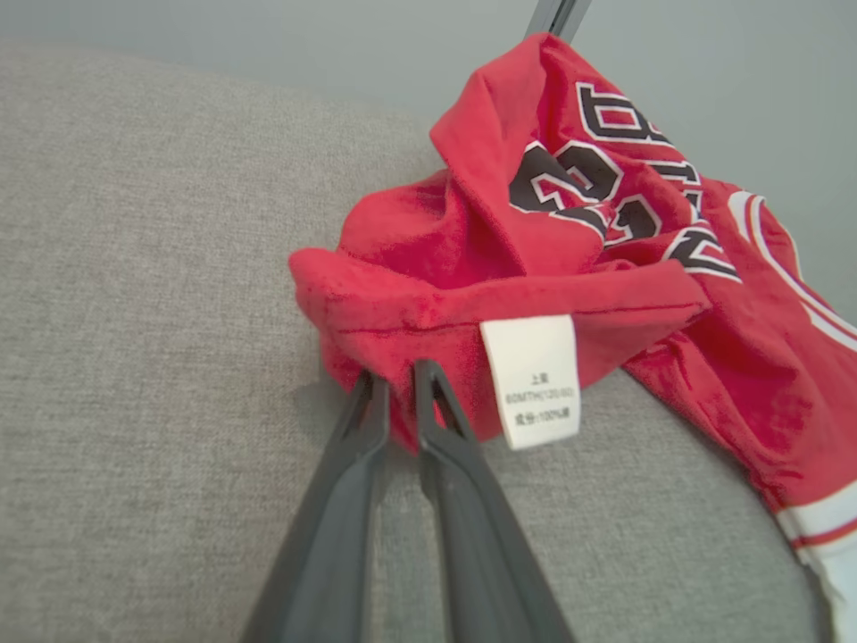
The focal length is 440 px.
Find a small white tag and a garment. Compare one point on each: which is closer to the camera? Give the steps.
Small white tag: pixel (529, 345), depth ~ 10.5 cm
Garment: pixel (466, 237), depth ~ 13.2 cm
Comparison: 10.5 < 13.2
Closer: small white tag
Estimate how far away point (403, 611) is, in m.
0.10
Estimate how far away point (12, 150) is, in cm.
17.3
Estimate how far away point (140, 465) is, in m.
0.11
